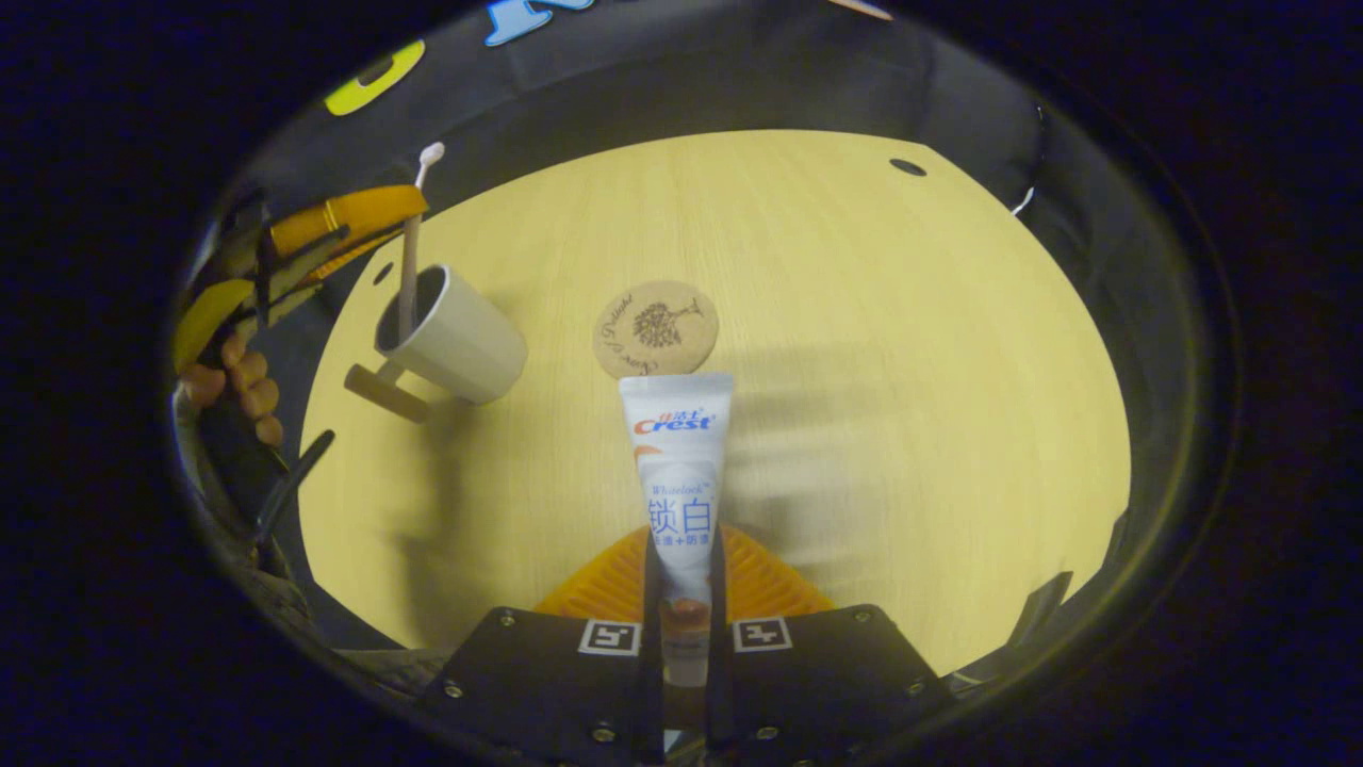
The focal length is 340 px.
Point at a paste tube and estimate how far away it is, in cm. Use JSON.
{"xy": [674, 403], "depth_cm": 12.0}
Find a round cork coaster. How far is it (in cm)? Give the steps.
Position in the image: (655, 328)
Edges: (593, 332), (717, 324)
Size in pixels = √((717 − 593)² + (332 − 324)²) = 124 px
Real size ≈ 9.4 cm
Depth = focal length × real size ÷ size in pixels = 340 × 9.4 ÷ 124 = 25.8 cm
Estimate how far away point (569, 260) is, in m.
0.304
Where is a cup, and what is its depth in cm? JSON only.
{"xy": [461, 349], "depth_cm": 18.9}
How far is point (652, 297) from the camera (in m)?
0.256
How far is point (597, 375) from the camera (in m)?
0.242
